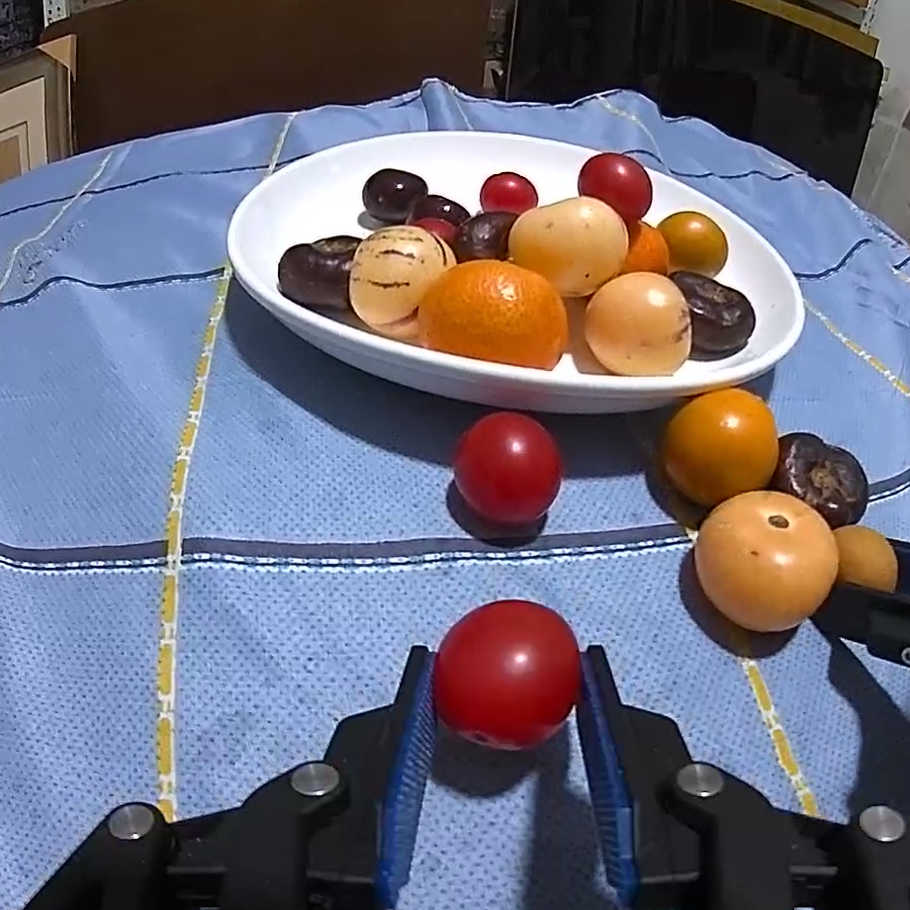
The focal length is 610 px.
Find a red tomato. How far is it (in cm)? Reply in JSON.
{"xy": [504, 683], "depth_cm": 10.7}
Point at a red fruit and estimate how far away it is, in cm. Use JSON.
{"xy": [609, 179], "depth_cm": 20.4}
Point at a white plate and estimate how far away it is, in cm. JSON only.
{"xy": [307, 201], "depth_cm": 26.1}
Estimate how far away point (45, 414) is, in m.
0.183
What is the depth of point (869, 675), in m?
0.161
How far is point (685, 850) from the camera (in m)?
0.068
